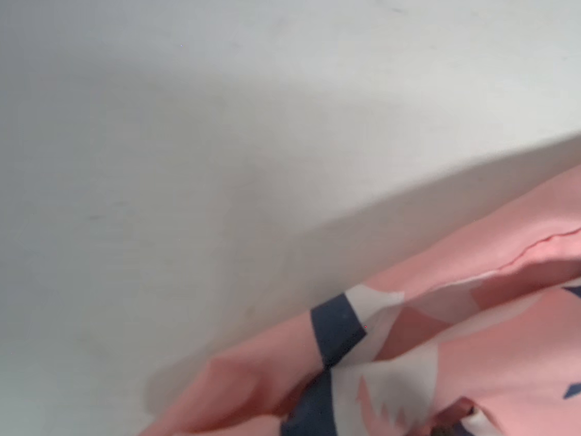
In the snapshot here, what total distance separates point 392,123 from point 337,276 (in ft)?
0.140

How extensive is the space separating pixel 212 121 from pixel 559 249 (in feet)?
0.322

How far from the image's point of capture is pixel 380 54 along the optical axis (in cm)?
9.3

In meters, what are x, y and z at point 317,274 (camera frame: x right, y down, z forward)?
(0.008, 0.015, 0.095)

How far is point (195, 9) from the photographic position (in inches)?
3.63

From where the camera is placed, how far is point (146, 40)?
0.092 meters

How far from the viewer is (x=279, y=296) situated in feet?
0.313

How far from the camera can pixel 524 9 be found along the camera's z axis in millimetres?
94

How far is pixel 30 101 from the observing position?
9.2 cm

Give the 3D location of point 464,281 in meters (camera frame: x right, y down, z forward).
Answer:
(0.048, 0.016, 0.087)

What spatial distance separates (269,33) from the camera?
0.304 feet

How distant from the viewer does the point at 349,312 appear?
8.7 centimetres

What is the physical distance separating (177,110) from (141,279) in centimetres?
3.9

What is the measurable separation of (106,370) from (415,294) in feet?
0.260

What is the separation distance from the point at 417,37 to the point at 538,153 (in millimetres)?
49

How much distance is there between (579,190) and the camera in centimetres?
8.3

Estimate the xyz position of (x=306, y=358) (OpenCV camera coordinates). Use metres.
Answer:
(0.004, 0.033, 0.086)

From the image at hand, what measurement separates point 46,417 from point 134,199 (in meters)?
0.053
